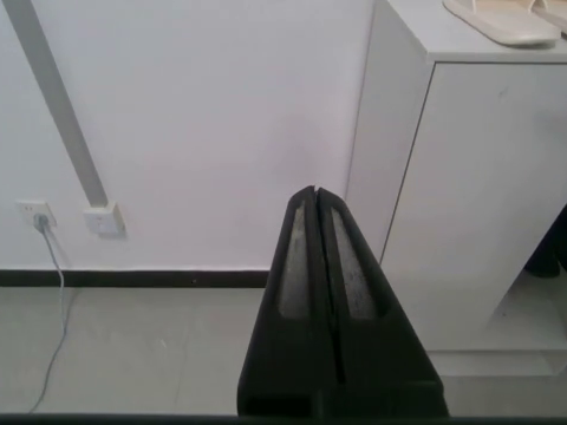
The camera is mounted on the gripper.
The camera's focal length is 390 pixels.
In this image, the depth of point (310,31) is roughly 70 cm.
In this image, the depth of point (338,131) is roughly 82 cm.
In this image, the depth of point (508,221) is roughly 61 cm.
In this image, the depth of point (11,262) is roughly 104 cm.
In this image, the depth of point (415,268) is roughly 68 cm.
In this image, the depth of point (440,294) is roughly 74 cm.
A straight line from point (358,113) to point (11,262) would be 100 cm long.
